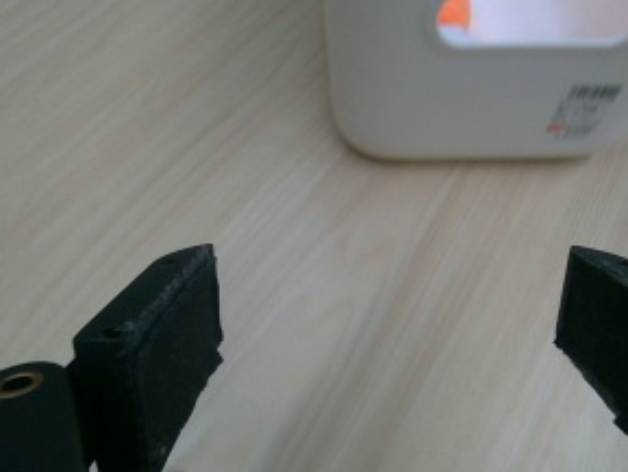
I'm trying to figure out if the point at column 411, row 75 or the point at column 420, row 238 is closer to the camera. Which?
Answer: That's the point at column 411, row 75.
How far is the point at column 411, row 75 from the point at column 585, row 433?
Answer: Roughly 0.175 metres.
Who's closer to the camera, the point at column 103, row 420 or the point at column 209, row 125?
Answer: Should be the point at column 103, row 420.
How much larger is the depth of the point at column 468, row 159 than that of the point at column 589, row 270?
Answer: Approximately 0.187 metres.
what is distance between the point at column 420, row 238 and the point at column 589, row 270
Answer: They're about 0.163 metres apart.
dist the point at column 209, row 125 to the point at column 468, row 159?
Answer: About 0.159 metres apart.
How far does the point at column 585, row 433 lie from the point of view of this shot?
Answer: 0.194 metres or so.
